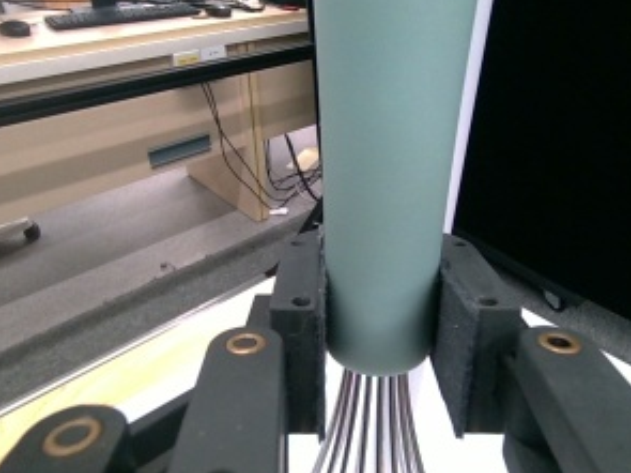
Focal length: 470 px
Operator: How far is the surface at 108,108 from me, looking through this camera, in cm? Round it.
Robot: 134 cm, roughly.
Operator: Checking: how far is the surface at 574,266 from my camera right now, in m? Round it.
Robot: 1.08 m, roughly.
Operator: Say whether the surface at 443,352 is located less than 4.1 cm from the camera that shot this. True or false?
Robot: false
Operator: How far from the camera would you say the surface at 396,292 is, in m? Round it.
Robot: The depth is 0.09 m.
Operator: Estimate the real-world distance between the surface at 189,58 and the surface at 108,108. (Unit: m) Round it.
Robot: 0.27 m
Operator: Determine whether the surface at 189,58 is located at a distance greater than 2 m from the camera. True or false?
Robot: false
